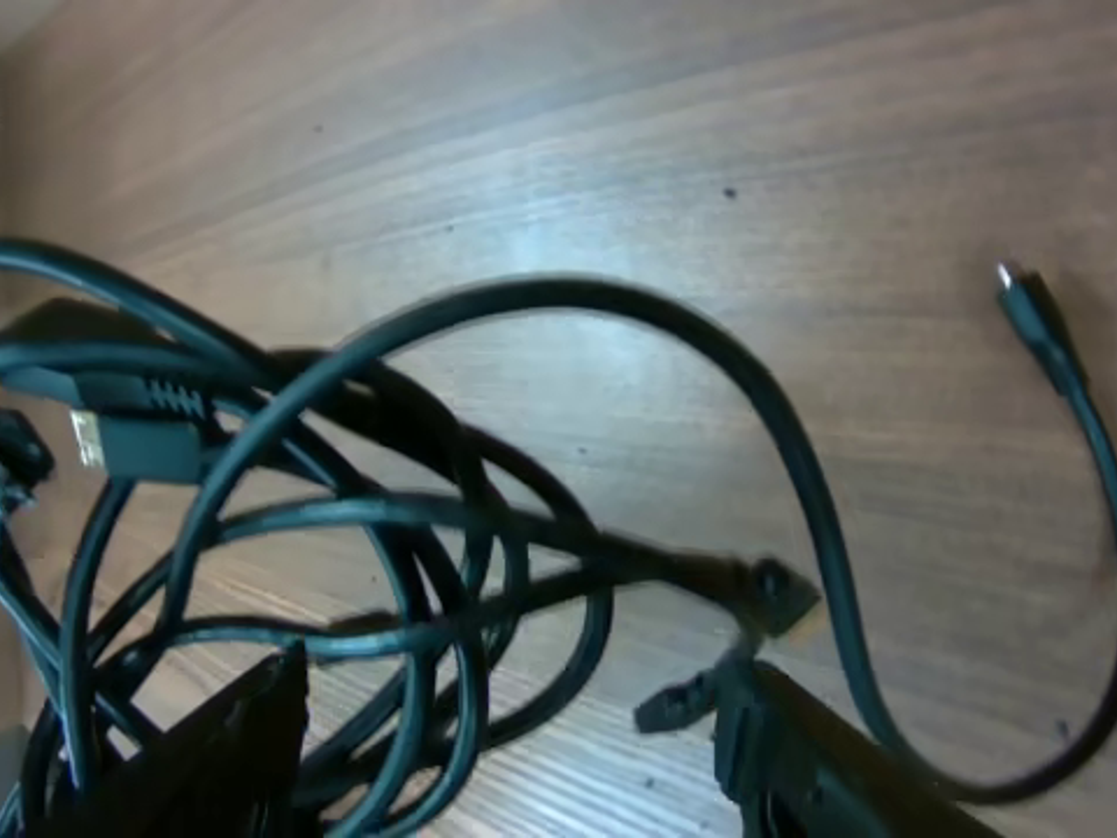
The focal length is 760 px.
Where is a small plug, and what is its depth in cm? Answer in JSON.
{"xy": [1027, 301], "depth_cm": 23.4}
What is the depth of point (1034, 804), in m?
0.25
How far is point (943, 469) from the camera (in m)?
0.26
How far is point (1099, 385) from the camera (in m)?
0.23
